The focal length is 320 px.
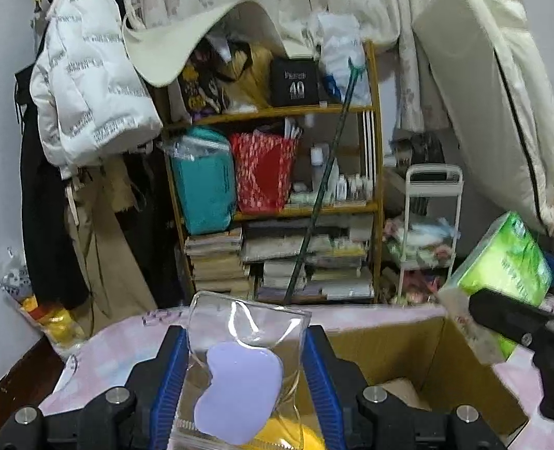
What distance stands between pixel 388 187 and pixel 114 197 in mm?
918

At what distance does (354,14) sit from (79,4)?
3.096 feet

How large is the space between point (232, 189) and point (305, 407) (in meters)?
0.81

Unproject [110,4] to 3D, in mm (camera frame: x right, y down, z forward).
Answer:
(-486, -702, 713)

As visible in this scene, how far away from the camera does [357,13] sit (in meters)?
0.99

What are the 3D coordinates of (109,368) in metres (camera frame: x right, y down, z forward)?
(-0.239, 0.204, 0.380)

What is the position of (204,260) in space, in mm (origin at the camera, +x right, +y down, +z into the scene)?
(-244, 118, 1061)

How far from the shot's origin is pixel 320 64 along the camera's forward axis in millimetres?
943

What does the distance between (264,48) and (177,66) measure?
1.146 feet

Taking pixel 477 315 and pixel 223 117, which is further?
pixel 223 117

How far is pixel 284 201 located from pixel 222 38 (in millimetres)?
573

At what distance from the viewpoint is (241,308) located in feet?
0.35

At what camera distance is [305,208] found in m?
1.04

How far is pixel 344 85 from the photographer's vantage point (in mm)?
929

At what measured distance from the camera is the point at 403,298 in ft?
3.48

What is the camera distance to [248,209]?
1.03 meters

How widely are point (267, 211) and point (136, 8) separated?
3.110 ft

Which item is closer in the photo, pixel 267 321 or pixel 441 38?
pixel 267 321

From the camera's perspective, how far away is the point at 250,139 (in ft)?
3.18

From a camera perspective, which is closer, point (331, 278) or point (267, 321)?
point (267, 321)

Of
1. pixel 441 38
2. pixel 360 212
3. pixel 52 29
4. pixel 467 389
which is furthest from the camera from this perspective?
pixel 360 212

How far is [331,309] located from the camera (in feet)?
1.64

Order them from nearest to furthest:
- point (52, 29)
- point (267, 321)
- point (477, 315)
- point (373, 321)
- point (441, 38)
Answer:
point (267, 321)
point (477, 315)
point (373, 321)
point (52, 29)
point (441, 38)
